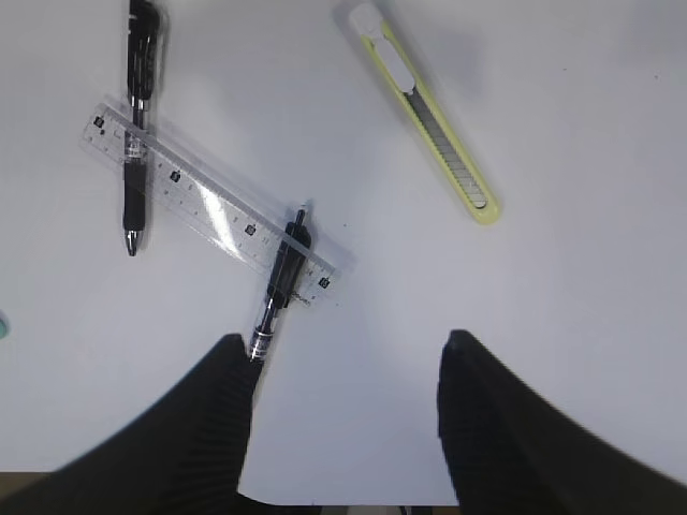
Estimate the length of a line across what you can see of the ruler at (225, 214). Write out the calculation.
Real size ≈ 16.0 cm
Edge pixels: (91, 116), (330, 292)
Size in the image = √((330 - 91)² + (292 - 116)²) = 297 px
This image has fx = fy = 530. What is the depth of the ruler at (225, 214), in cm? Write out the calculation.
Depth = focal length × real size / size in the image = 530 × 16.0 / 297 = 28.6 cm
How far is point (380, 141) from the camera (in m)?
0.281
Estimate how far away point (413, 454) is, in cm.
31.6
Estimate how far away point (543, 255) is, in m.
0.282
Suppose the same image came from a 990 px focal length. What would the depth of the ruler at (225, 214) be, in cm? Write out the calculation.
Depth = focal length × real size / size in the image = 990 × 16.0 / 297 = 53.3 cm
